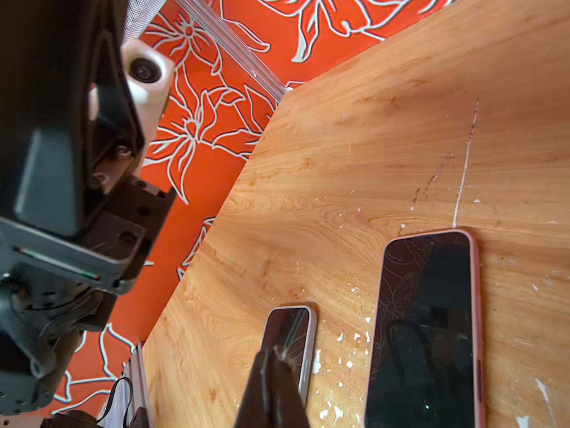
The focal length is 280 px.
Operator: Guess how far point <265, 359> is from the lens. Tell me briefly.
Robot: 3.5 inches or so.
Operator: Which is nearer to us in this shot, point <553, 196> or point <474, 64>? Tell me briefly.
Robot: That's point <553, 196>.
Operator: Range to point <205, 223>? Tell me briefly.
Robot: About 29.3 inches from the camera.
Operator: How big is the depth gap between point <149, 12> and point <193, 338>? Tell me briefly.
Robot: Depth difference is 4.8 inches.
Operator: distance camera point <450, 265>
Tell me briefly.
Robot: Looks like 8.6 inches.
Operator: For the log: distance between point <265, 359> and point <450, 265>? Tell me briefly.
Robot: 7.2 inches or so.
